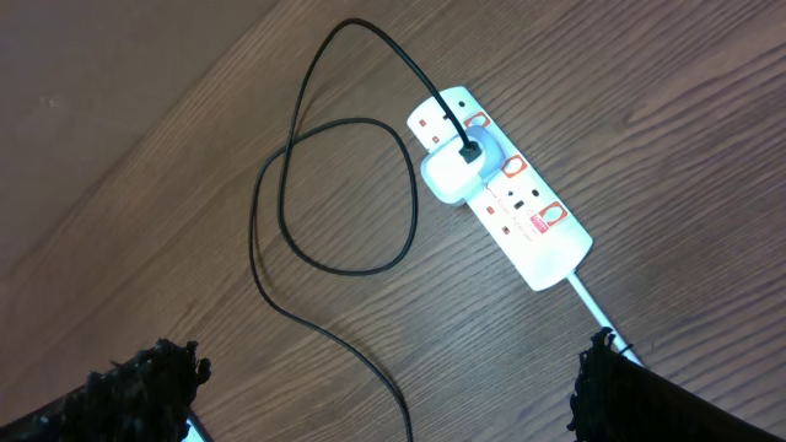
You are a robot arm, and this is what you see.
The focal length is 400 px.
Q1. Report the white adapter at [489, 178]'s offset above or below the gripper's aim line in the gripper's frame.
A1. down by 41mm

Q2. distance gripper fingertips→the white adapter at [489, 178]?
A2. 276mm

